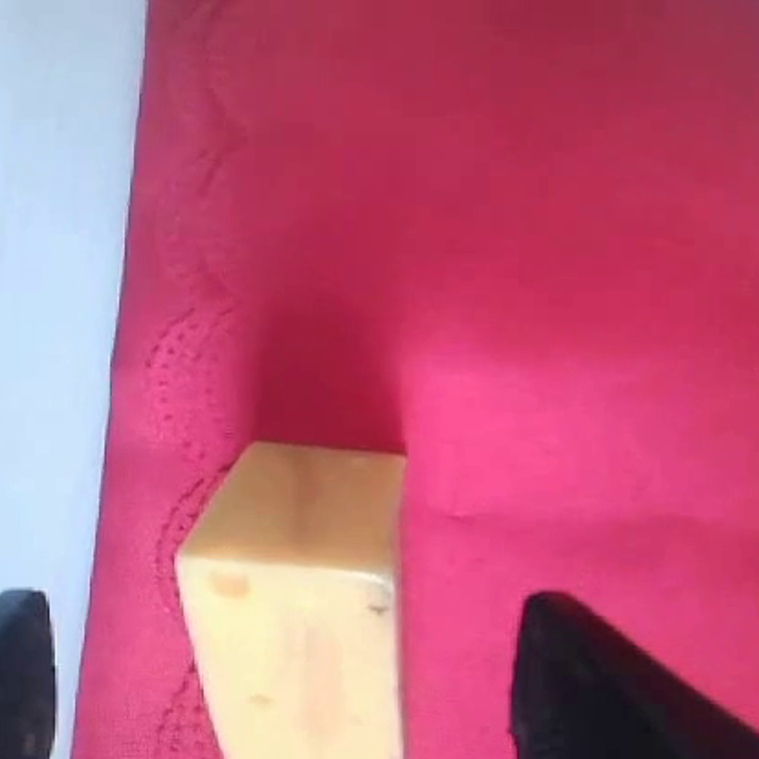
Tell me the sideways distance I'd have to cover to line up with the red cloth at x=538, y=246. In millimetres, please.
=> 50 millimetres right
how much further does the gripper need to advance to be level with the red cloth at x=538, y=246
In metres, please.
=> 0.075 metres
